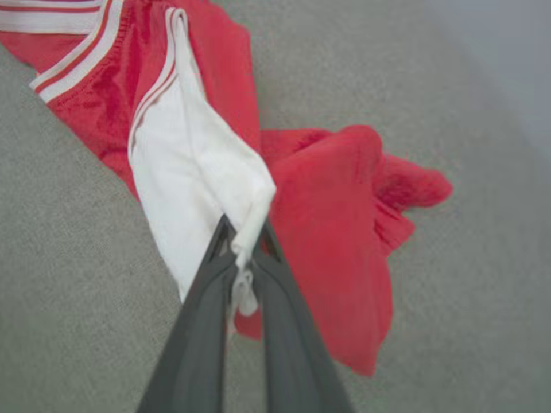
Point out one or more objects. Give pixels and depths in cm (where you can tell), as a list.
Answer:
- worktop [17,258]: 15.6 cm
- garment [194,167]

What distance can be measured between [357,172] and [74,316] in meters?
0.197

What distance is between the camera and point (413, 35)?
25.6cm

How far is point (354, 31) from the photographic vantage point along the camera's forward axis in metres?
0.236

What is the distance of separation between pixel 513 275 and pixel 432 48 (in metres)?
0.200

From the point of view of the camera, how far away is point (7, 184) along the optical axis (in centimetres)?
15.9

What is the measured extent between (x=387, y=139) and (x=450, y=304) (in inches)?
5.00

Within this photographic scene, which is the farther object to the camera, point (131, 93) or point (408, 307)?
point (408, 307)

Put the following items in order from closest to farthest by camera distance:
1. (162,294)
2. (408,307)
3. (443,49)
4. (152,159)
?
1. (152,159)
2. (162,294)
3. (408,307)
4. (443,49)

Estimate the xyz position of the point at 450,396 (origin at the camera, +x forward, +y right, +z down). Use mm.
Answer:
(202, 120, 130)

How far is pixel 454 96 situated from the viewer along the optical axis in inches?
9.98

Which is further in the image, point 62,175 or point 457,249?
point 457,249

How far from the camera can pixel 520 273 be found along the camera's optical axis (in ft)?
0.771

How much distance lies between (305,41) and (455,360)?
25.8cm

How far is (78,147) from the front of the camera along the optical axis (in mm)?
169

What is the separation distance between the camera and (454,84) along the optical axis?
0.257 metres

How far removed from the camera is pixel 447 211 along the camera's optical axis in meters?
0.225

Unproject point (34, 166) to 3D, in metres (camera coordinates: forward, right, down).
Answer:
(0.163, -0.158, -0.027)
